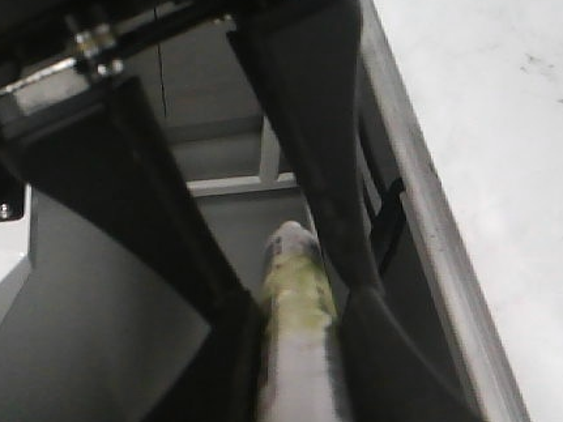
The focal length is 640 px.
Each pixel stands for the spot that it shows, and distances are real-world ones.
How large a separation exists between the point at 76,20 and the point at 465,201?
26.8 cm

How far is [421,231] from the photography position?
13.67 inches

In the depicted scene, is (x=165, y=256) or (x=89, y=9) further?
(x=165, y=256)

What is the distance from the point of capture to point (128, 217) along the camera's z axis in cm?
13.3

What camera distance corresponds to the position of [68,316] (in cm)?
98.5

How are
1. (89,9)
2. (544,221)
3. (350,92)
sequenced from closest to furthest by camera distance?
(89,9), (350,92), (544,221)

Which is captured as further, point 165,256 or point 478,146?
point 478,146

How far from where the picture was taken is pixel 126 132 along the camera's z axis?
0.12 metres

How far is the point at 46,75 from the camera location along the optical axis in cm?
11.5

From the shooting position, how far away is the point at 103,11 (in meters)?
0.11

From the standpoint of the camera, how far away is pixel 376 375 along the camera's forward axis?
8.5cm

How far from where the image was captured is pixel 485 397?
29.6 cm

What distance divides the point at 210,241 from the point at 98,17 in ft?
0.17

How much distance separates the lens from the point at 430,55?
0.38 metres

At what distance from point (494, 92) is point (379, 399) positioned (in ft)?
0.98

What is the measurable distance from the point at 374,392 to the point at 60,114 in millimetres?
77

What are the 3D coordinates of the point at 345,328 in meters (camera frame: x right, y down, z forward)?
(0.010, 0.018, 0.100)

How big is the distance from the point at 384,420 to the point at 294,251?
5.7 centimetres

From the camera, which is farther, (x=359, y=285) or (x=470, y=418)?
(x=359, y=285)

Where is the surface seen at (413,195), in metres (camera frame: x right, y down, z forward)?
(0.075, -0.009, 0.359)

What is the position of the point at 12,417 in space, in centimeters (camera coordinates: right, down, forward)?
(-37.2, 28.4, 93.3)

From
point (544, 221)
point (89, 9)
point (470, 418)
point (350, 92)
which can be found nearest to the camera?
point (470, 418)

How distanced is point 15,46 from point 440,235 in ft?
0.89
